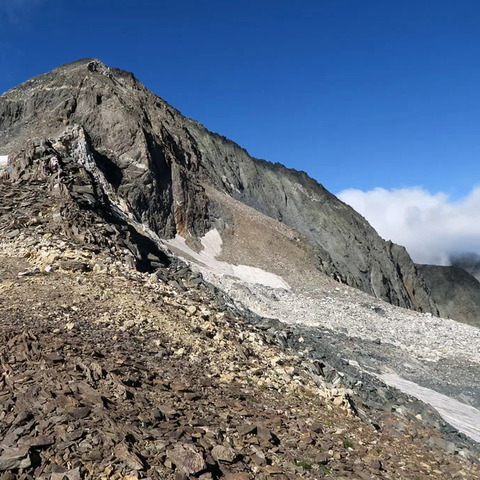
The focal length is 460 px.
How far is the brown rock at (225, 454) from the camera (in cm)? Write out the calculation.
Endpoints: (211, 450), (236, 457)
Real size ≈ 36.5 cm
Size in the image = √((236 - 211)² + (457 - 450)²) = 26 px
Distance = focal length · real size / size in the image = 460 · 36.5 / 26 = 645.8 cm
